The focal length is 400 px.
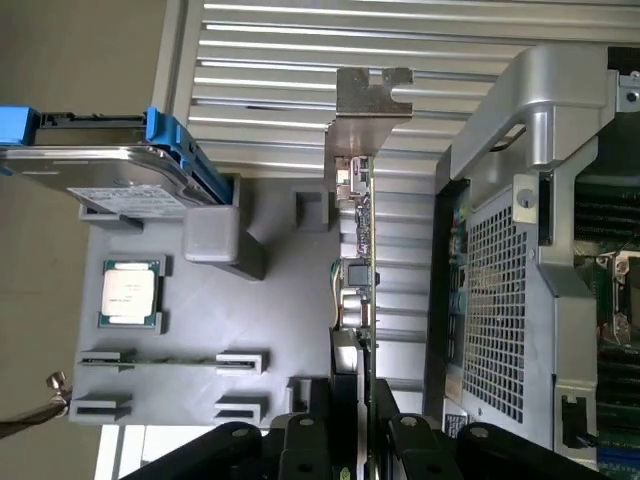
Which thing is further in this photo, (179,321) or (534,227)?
(179,321)

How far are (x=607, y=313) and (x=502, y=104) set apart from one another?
20.7cm

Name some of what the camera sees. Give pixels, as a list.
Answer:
- gpu (356, 260)

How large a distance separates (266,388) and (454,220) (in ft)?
0.667

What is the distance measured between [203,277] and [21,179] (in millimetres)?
1327

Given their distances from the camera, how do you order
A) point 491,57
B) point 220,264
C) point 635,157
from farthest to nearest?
point 491,57
point 635,157
point 220,264

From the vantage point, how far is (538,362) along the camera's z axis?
0.560 feet

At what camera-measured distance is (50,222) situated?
1255mm

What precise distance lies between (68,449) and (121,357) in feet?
3.706

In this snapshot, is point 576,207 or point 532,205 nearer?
point 532,205

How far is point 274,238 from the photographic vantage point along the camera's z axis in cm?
33.7

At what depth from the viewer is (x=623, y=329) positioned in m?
0.301

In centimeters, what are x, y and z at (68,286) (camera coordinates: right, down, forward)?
(-78.0, 13.0, 121.4)

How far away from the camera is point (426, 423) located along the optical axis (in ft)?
0.327

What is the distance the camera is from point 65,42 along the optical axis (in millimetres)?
1305

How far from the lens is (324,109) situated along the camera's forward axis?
365 millimetres

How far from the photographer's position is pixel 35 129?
0.197 meters

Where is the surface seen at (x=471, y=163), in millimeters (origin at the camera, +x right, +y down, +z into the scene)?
(101, -54, 259)
